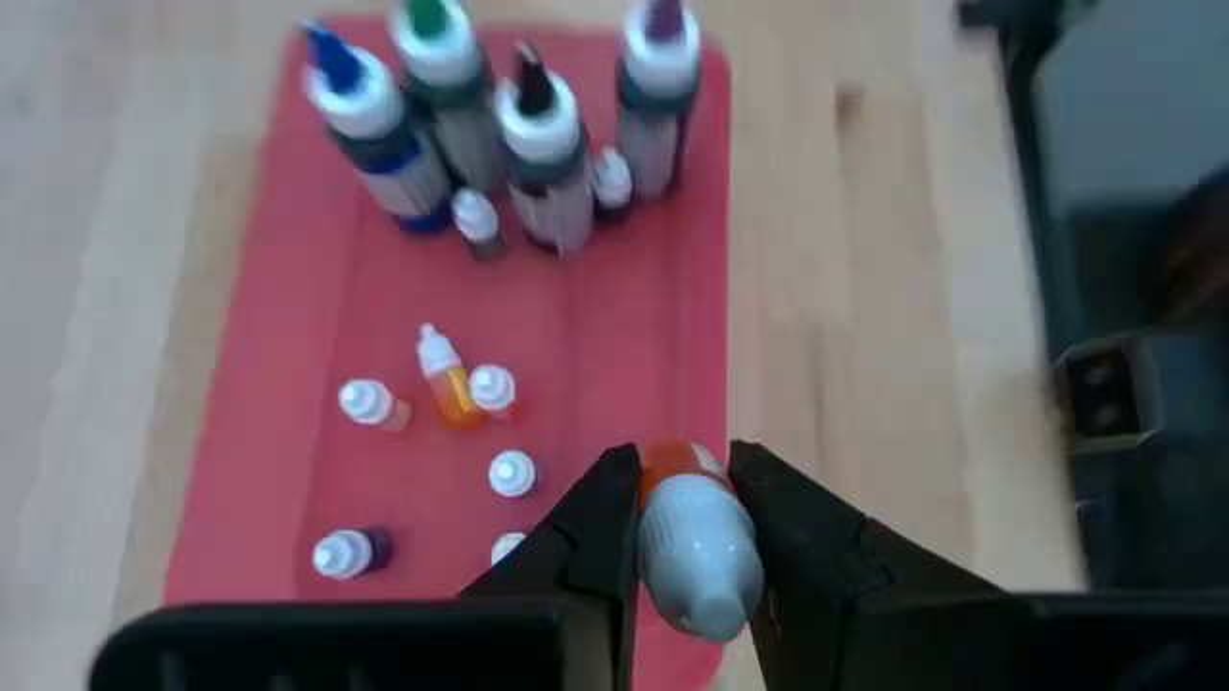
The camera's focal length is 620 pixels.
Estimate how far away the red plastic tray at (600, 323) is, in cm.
30.4
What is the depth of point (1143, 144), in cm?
34.9
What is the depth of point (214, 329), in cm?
30.0
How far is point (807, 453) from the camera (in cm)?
29.6
